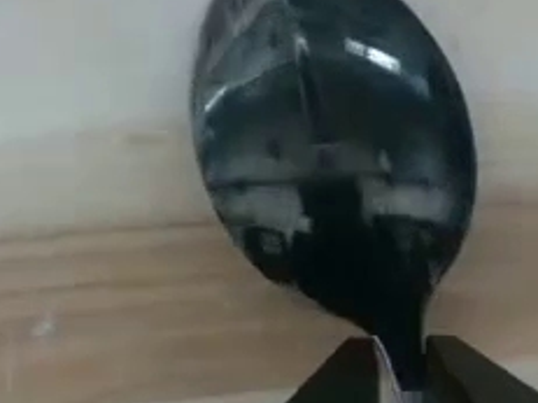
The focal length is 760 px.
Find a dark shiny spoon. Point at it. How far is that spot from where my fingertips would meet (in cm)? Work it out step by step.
Where the fingertips would meet: pixel (410, 372), depth ≈ 11.0 cm
Dark shiny spoon: pixel (327, 101), depth ≈ 10.1 cm
Forward = object depth − fingertip depth = 10.1 − 11.0 = -0.9 cm
Right of the fingertips ≈ -1.2 cm
Down from the fingertips ≈ -3.7 cm
Straight-line distance = √(forward² + right² + down²) = √((-0.9)² + (-1.2)² + (-3.7)²) = 4.0 cm
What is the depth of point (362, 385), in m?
0.087
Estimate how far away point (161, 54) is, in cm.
11.1
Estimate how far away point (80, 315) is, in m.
0.116
